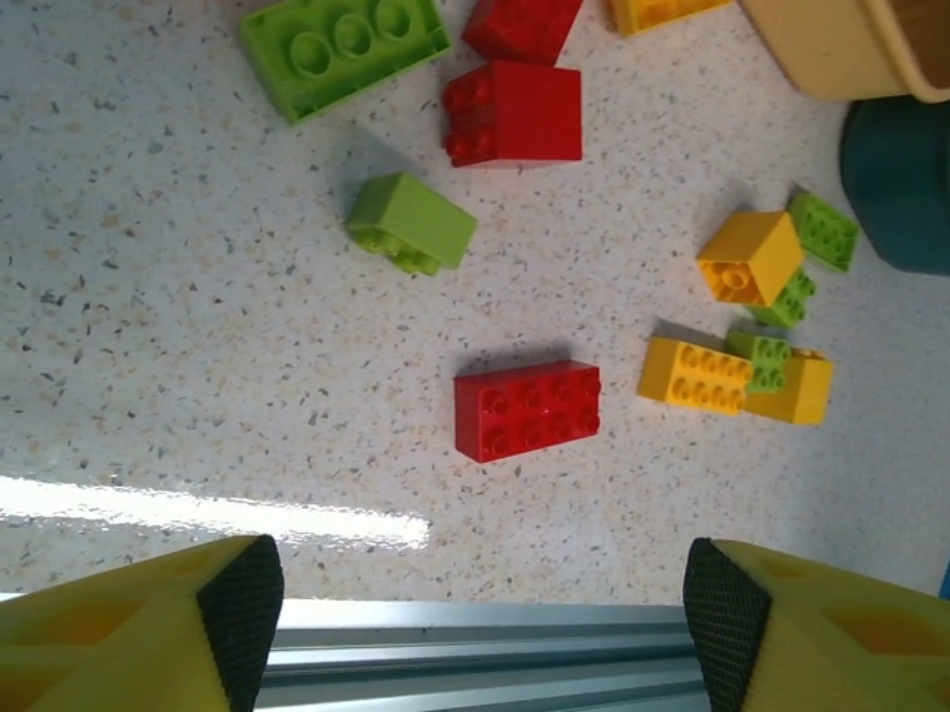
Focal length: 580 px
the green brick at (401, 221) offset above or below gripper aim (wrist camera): Up by 3 cm.
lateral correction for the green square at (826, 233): Right by 21 cm.
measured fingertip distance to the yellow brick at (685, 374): 22 cm.
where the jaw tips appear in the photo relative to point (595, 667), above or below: Above.
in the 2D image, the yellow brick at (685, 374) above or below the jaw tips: Above.
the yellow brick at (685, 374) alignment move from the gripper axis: Right by 10 cm; down by 7 cm.
